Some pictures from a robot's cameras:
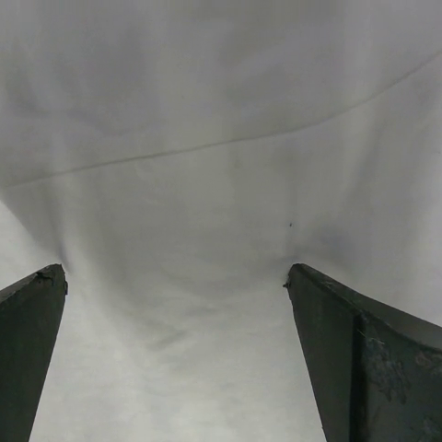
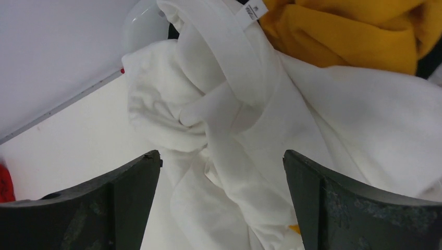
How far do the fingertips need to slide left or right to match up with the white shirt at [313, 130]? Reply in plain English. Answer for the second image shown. I'd say 2.7 in right.
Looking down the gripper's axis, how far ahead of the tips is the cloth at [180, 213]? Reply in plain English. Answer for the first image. Around 0.9 in to go.
